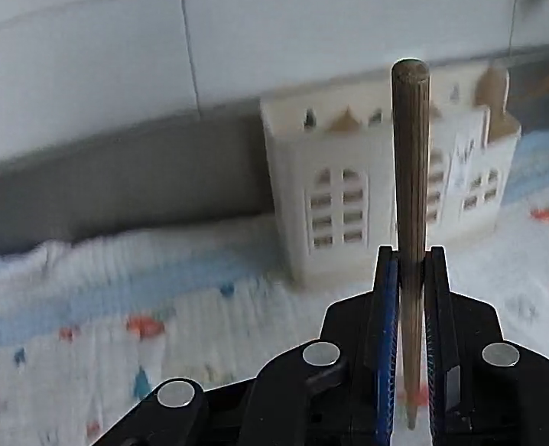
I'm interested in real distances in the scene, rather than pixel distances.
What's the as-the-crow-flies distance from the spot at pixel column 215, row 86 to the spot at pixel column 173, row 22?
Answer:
6.7 cm
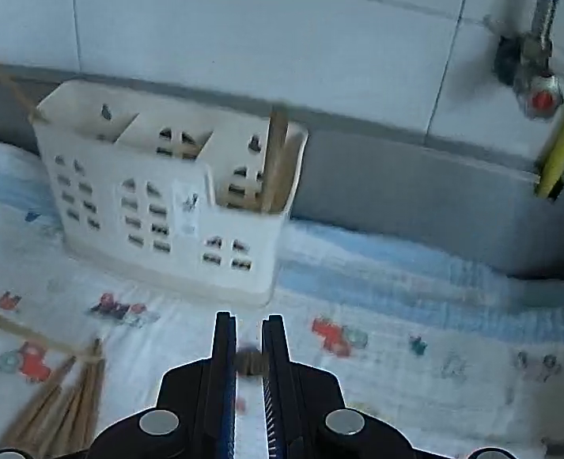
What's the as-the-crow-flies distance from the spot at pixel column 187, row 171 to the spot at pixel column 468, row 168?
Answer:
24.0 cm
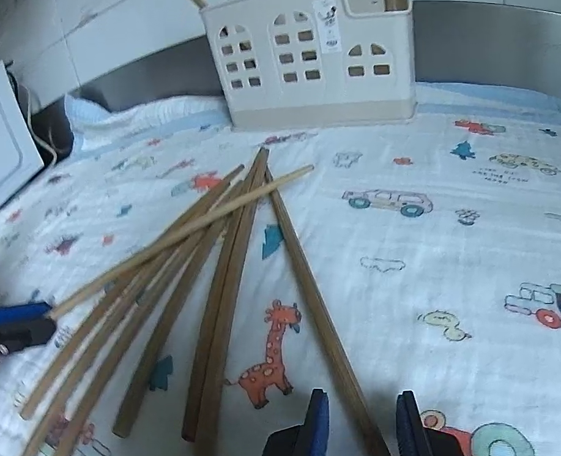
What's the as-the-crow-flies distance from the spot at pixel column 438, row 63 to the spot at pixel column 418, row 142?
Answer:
16.6 cm
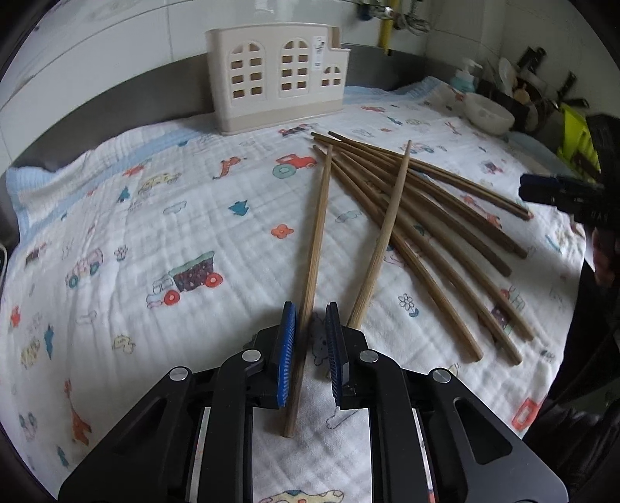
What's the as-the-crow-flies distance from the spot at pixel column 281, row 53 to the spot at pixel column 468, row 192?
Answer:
26.2 cm
